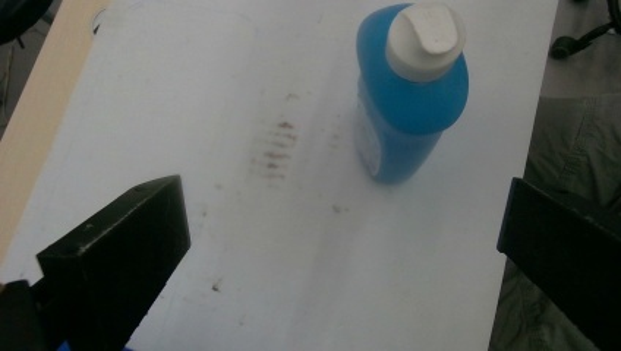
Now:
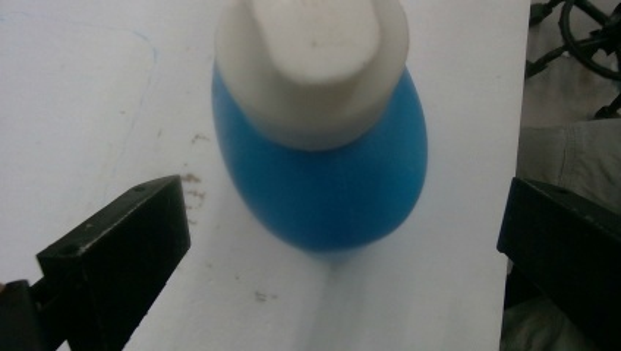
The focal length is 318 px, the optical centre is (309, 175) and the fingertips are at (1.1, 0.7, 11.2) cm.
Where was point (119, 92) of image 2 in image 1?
[230, 61]
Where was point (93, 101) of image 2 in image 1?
[211, 67]
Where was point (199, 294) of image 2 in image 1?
[292, 207]
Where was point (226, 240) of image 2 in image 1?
[312, 170]
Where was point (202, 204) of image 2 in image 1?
[295, 144]
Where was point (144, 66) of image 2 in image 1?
[248, 41]
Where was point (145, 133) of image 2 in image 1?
[252, 92]
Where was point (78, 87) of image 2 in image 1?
[200, 56]
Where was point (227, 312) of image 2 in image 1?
[312, 219]
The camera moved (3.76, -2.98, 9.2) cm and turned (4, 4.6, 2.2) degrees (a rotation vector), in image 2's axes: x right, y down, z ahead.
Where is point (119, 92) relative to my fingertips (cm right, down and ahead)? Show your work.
In image 1: (230, 61)
Lens distortion: small
Without the rotation = (230, 61) rotated by (-4, -4.6, -2.2) degrees = (200, 87)
Parallax in x = 200 − 119 = 81 px
Pixels from centre = 200 − 309 = -109 px
Depth = (focal length × move right − pixels from centre × move ahead) / parallax = (318 × 3.76 − (-109) × 9.2) / 81 = (1195.68 − (-1002.8)) / 81 = 2198.48 / 81 = 27.1 cm
Right of the camera = (x − centre x) × depth / focal length = (119 − 309) × 27.1 / 318 = -16.2 cm
Down from the camera = (y − centre y) × depth / focal length = (92 − 175) × 27.1 / 318 = -7.1 cm
From the fingertips = (right, down, depth) − fingertips = (-16.2, -7.1, 27.1) − (1.1, 0.7, 11.2) = (-17.3, -7.8, 15.9) cm
Would closing now pinch that exact spot? no
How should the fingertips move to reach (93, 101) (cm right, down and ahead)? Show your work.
In image 1: (211, 67)
Lens distortion: small
Without the rotation = (211, 67) rotated by (-4, -4.6, -2.2) degrees = (181, 93)
Parallax in x = 181 − 93 = 88 px
Pixels from centre = 181 − 309 = -128 px
Depth = (focal length × move right − pixels from centre × move ahead) / parallax = (318 × 3.76 − (-128) × 9.2) / 88 = (1195.68 − (-1177.6)) / 88 = 2373.28 / 88 = 27.0 cm
Right of the camera ≈ -18.6 cm
Down from the camera ≈ -6.3 cm
From the fingertips = (right, down, depth) − fingertips = (-18.6, -6.3, 27.0) − (1.1, 0.7, 11.2) = (-19.7, -7.0, 15.8) cm
Would closing now pinch that exact spot? no
